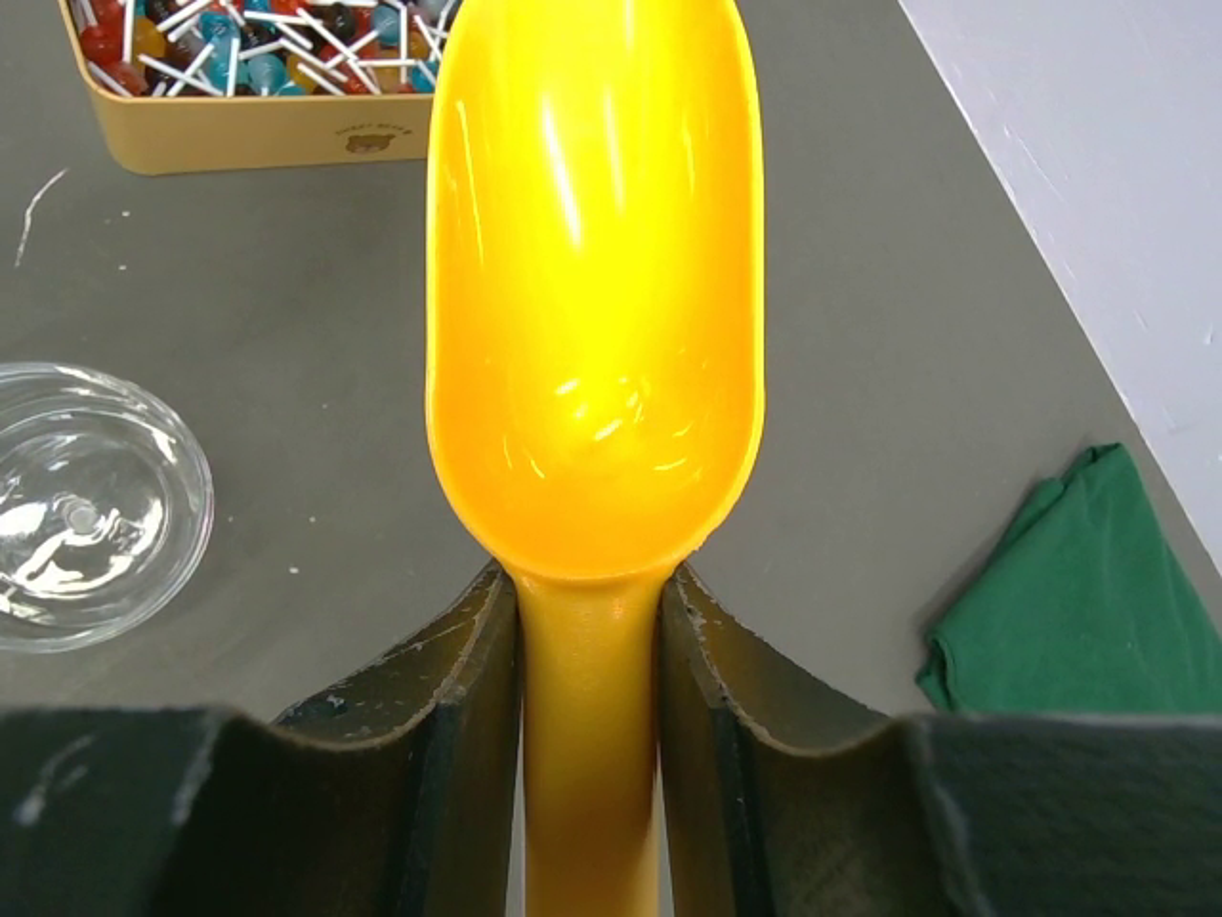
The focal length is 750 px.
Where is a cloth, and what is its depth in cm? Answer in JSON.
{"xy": [1083, 619], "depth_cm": 45.3}
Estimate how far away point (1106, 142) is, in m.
0.46
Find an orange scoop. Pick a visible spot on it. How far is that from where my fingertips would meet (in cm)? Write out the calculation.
Where the fingertips would meet: at (592, 566), depth ≈ 14.9 cm
Orange scoop: at (596, 163), depth ≈ 13.1 cm
Ahead = object depth - fingertip depth = 13.1 - 14.9 = -1.8 cm
Right of the fingertips ≈ 0.1 cm
Down from the fingertips ≈ -7.3 cm
Total distance = √(ahead² + right² + down²) = √((-1.8)² + 0.1² + (-7.3)²) = 7.5 cm
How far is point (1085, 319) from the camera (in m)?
0.53
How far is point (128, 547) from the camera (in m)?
0.27
